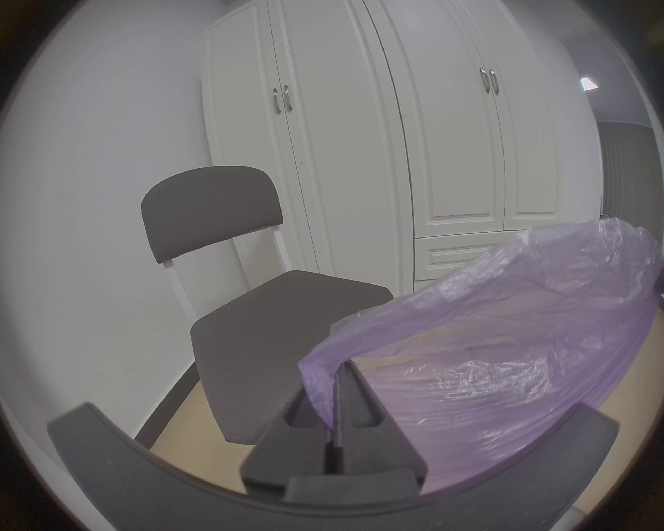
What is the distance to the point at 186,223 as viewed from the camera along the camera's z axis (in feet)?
1.17

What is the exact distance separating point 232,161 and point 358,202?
555mm

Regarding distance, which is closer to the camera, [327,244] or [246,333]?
[246,333]

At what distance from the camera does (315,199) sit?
2.134ft

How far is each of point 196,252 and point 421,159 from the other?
107.2 centimetres

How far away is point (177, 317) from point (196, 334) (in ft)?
1.66

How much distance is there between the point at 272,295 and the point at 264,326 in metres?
0.13

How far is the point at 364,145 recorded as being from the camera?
538 millimetres

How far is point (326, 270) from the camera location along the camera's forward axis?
30.18 inches

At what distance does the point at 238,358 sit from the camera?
0.25m

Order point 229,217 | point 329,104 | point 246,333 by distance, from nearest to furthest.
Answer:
point 246,333
point 229,217
point 329,104

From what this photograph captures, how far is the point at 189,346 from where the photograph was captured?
676 mm

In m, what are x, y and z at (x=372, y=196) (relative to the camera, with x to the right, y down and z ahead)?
(0.148, -0.251, 0.609)

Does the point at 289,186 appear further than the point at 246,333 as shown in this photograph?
Yes

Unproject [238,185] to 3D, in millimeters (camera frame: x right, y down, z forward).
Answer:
(-262, -230, 445)

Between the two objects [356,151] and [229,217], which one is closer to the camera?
[229,217]

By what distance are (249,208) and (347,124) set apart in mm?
435

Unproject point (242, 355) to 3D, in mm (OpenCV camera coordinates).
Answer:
(-145, 146, 256)

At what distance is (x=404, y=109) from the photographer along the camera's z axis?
1.500 feet

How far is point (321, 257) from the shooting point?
74.6cm

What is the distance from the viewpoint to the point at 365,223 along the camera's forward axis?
653 millimetres

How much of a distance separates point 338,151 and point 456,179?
0.43 metres

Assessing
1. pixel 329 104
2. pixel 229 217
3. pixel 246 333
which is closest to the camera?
pixel 246 333
